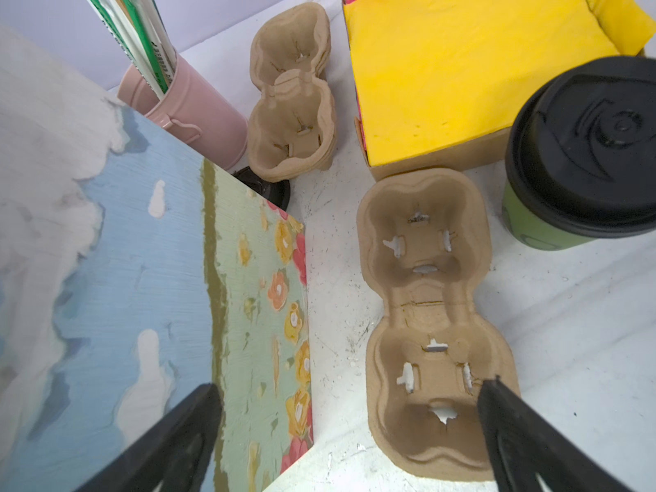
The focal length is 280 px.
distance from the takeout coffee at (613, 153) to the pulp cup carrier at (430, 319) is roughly 14.1cm
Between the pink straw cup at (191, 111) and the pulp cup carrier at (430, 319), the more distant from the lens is the pink straw cup.
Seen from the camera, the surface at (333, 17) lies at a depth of 37.8cm.
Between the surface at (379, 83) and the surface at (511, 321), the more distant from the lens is the surface at (379, 83).
